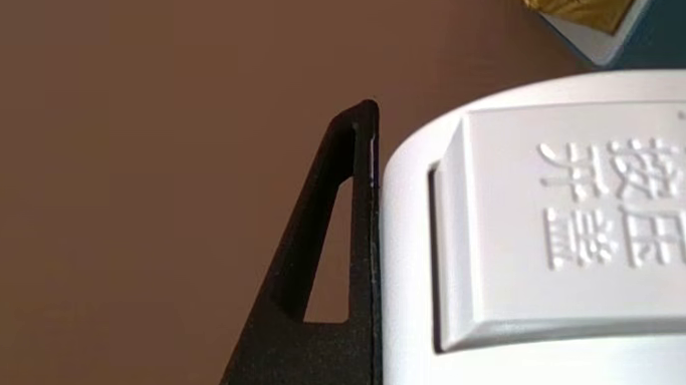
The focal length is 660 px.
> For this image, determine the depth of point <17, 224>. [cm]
42.6
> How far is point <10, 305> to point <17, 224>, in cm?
5.7
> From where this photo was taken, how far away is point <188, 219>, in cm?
45.0
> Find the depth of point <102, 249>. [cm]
44.3
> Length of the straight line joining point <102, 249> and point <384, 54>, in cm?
23.1
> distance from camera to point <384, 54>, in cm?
44.5
